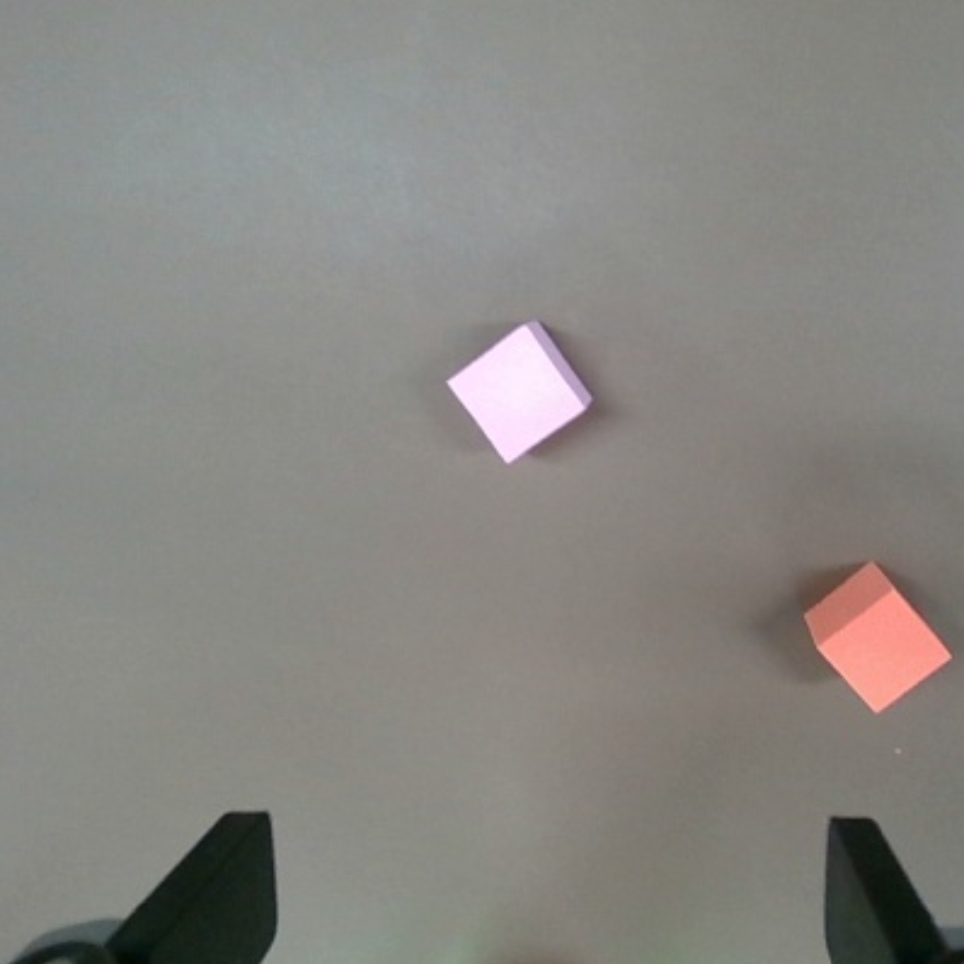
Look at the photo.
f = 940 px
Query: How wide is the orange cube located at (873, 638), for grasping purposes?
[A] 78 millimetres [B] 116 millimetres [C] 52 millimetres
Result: A
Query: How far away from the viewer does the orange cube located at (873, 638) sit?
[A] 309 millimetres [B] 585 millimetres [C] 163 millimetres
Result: B
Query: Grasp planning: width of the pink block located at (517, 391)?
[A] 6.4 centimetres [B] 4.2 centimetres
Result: A
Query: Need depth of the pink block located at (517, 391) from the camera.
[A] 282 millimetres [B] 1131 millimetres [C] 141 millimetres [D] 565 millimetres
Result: D
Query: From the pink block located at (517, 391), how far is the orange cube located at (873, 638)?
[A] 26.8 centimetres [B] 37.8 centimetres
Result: A
